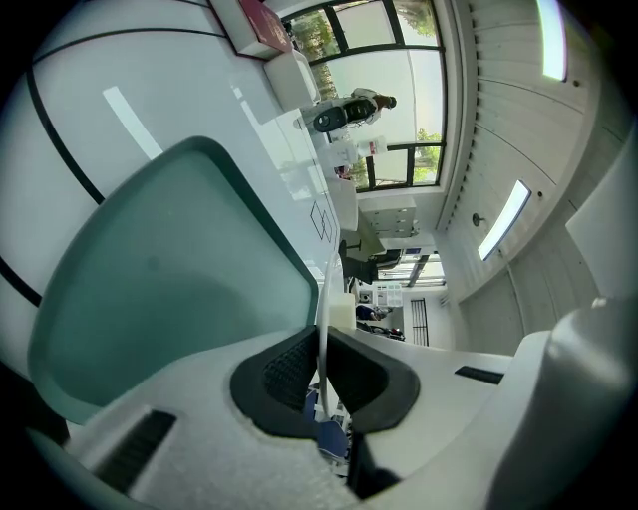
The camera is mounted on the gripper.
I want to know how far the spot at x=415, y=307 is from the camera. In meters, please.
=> I'd say 6.66 meters.
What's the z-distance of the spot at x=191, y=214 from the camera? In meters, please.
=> Estimated at 0.11 meters.
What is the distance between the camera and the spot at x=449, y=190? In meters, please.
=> Roughly 2.46 meters from the viewpoint.
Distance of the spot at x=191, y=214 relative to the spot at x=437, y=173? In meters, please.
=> About 3.96 meters apart.
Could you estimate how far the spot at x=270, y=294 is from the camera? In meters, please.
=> The depth is 0.21 meters.
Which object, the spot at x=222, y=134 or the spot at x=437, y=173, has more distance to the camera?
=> The spot at x=437, y=173, by depth.
